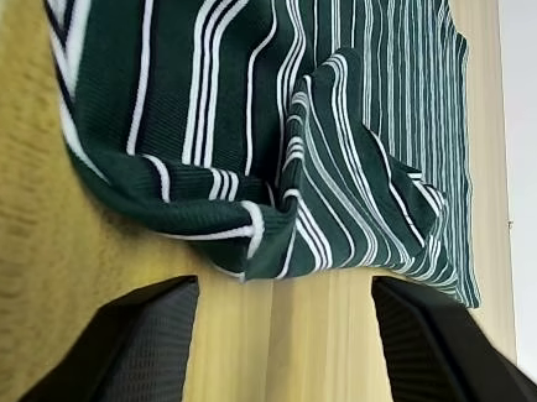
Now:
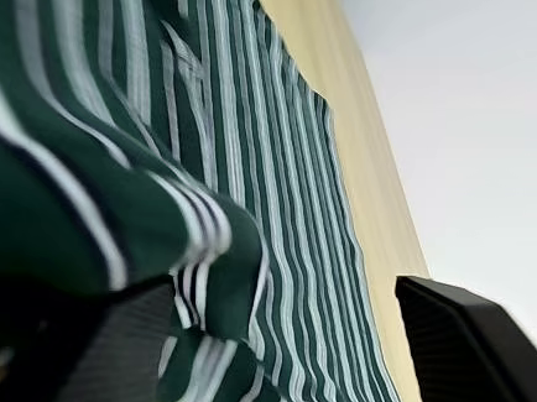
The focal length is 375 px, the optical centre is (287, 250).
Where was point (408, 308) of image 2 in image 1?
on the gripper
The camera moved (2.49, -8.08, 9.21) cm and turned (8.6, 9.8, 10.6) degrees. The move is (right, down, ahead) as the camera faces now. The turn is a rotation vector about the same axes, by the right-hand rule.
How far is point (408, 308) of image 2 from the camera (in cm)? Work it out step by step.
Match in image 1: it moves with the camera, so can't triangulate
Estimated depth ≈ 9.2 cm
